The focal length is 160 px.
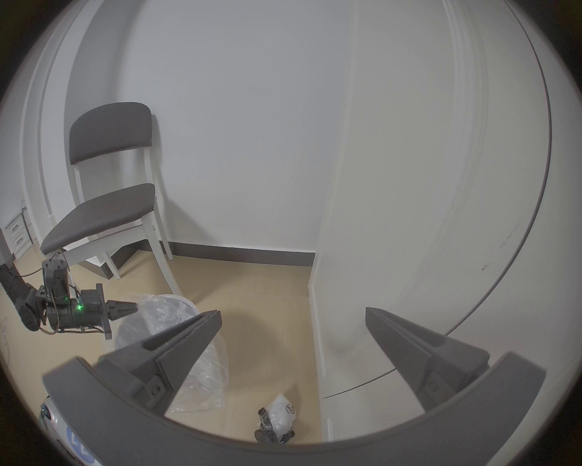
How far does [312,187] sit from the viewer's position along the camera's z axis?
61.4 cm

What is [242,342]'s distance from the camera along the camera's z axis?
457mm

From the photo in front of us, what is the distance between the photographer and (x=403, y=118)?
12.0cm

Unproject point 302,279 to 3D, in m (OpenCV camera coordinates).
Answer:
(0.054, 0.229, 0.742)

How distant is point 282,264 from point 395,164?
72.8 centimetres

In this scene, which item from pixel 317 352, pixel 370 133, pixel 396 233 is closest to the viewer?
pixel 396 233

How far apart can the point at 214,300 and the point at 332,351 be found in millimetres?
517

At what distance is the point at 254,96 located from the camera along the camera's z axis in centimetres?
43.5

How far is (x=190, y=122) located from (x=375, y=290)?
2.475 ft

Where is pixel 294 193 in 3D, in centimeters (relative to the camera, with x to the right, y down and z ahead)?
(1.1, -16.0, 62.6)

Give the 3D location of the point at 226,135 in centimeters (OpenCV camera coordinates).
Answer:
(-24.2, -36.2, 50.1)

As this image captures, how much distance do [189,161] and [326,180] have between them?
57.1 cm

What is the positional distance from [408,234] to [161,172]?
0.86m

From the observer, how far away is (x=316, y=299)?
17.79 inches

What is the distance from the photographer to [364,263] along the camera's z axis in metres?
0.20

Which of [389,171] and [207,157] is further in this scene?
[207,157]

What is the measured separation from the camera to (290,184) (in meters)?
0.61

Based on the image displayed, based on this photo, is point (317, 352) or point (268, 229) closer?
point (317, 352)

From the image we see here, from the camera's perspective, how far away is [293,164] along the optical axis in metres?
0.57

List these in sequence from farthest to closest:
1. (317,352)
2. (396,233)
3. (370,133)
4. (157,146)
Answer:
(157,146), (317,352), (370,133), (396,233)

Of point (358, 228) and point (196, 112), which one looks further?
point (196, 112)

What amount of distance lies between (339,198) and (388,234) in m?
0.18

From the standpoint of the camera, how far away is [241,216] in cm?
67.6
